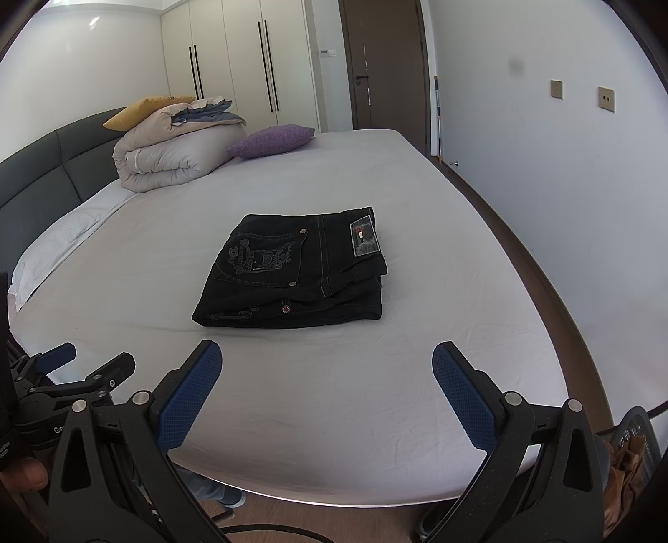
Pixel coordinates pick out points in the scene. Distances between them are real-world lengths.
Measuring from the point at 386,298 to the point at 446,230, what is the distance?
0.627 feet

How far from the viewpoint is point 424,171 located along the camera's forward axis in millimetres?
654

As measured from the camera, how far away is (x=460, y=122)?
161.8cm

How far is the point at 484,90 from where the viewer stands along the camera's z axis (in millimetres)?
1139

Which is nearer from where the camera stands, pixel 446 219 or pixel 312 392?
pixel 312 392

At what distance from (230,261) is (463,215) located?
41.7 centimetres

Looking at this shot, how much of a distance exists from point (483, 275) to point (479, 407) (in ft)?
0.98

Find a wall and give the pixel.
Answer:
(564, 167)

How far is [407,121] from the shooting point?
2155mm

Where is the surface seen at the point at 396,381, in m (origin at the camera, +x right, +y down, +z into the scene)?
(0.062, 0.105, 0.225)

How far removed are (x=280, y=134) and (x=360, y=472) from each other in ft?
3.77

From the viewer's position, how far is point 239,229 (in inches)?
16.54

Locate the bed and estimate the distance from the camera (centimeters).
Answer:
(376, 376), 23.2 centimeters

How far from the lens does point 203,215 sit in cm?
60.7

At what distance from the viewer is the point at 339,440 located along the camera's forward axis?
18.6 cm

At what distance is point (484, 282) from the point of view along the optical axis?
305 millimetres

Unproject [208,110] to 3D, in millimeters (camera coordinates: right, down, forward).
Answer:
(-597, -775, 976)

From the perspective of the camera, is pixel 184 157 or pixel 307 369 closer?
pixel 307 369

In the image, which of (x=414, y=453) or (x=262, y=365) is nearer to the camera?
(x=414, y=453)
